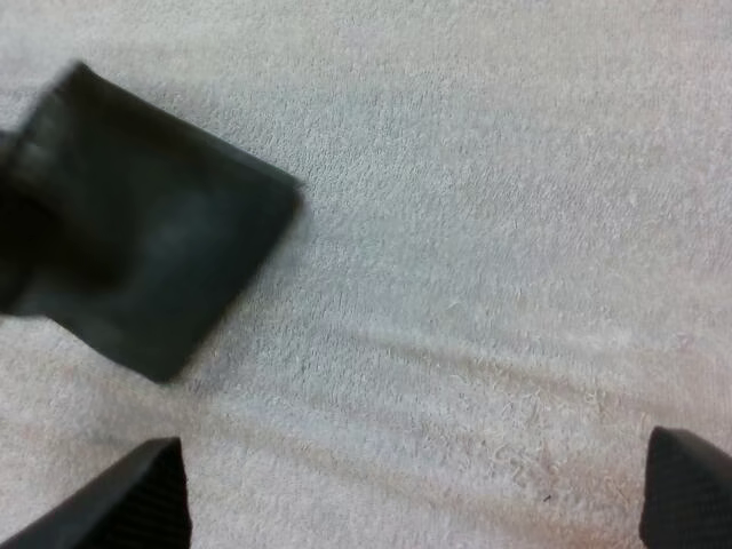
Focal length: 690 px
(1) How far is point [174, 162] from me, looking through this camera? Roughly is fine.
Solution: Roughly 0.46 m from the viewpoint.
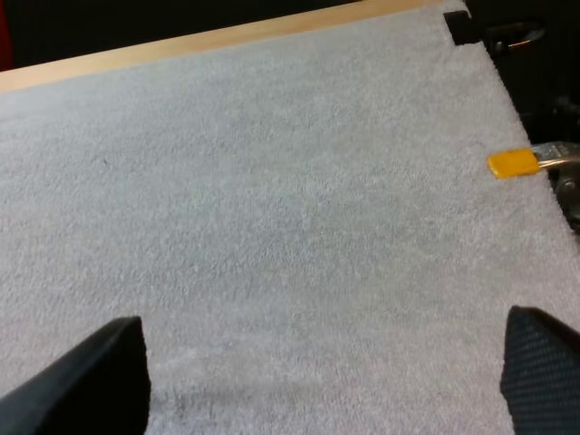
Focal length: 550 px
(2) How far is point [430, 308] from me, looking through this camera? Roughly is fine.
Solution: Roughly 0.35 m from the viewpoint.
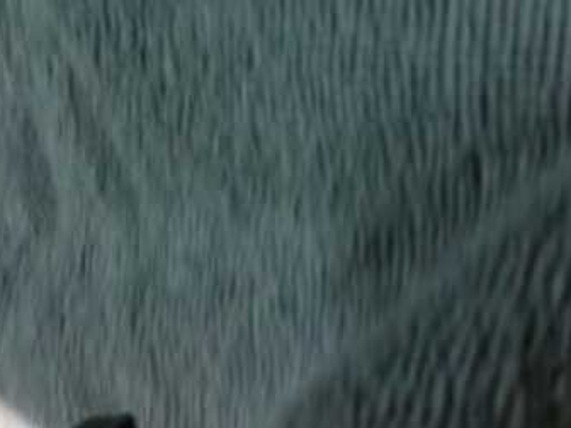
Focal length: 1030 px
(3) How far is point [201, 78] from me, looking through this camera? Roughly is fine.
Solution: Roughly 0.17 m from the viewpoint.
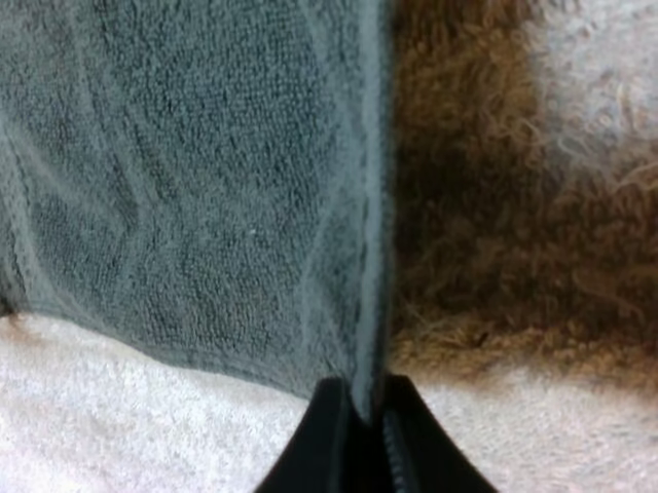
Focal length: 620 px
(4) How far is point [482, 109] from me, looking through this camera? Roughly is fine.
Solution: Roughly 0.13 m from the viewpoint.
